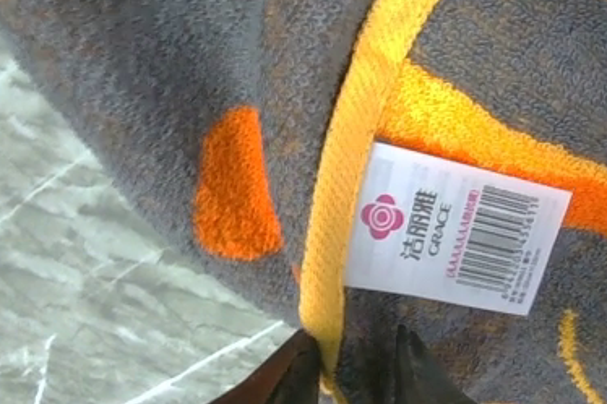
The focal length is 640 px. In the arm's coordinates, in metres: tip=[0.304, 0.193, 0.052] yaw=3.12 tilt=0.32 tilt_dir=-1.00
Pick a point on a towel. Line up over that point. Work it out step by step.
Towel: at (576, 36)
Where the gripper would land: (358, 333)
Gap right in the picture: about 0.041 m
Gap up in the picture: about 0.066 m
Picture right, in the arm's axes = (cos(yaw), sin(yaw)) = (cos(3.12), sin(3.12)) = (-1.000, 0.022)
Picture up, in the arm's axes = (-sin(yaw), cos(yaw)) = (-0.022, -1.000)
Move = gap right * picture right + gap up * picture up = 0.041 * (-1.000, 0.022) + 0.066 * (-0.022, -1.000) = (-0.042, -0.065) m
Target = tip + move = (0.304, 0.193) + (-0.042, -0.065) = (0.262, 0.128) m
Distance to move = sqrt((-0.042)^2 + (-0.065)^2) = 0.077 m
Lined up already (within 0.02 m)? 0.077 >= 0.02, so no
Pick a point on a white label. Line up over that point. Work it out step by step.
White label: at (456, 234)
Where the gripper would land: (358, 333)
Gap right in the picture: about 0.021 m
Gap up in the picture: about 0.022 m
Picture right, in the arm's axes = (cos(yaw), sin(yaw)) = (cos(3.12), sin(3.12)) = (-1.000, 0.022)
Picture up, in the arm's axes = (-sin(yaw), cos(yaw)) = (-0.022, -1.000)
Move = gap right * picture right + gap up * picture up = 0.021 * (-1.000, 0.022) + 0.022 * (-0.022, -1.000) = (-0.021, -0.022) m
Target = tip + move = (0.304, 0.193) + (-0.021, -0.022) = (0.283, 0.171) m
Distance to move = sqrt((-0.021)^2 + (-0.022)^2) = 0.030 m
Lined up already (within 0.02 m)? 0.030 >= 0.02, so no
